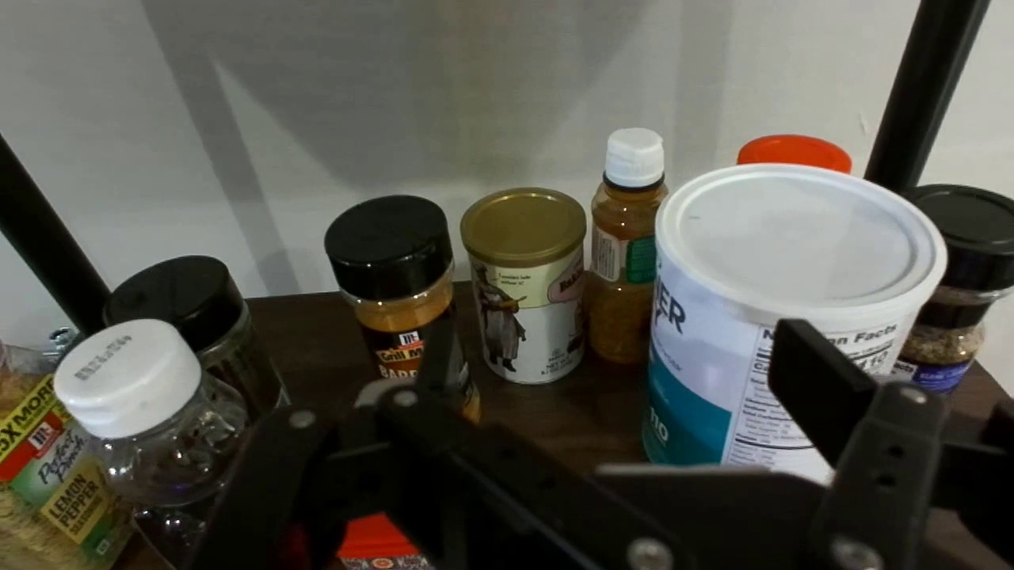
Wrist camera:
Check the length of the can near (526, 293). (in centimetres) 12.0 centimetres
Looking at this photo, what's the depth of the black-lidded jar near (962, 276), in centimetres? 23.5 centimetres
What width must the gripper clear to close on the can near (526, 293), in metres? 0.063 metres
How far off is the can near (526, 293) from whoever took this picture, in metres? 0.313 metres
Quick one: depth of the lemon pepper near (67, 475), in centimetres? 26.3 centimetres
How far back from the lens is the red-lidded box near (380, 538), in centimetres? 21.0 centimetres
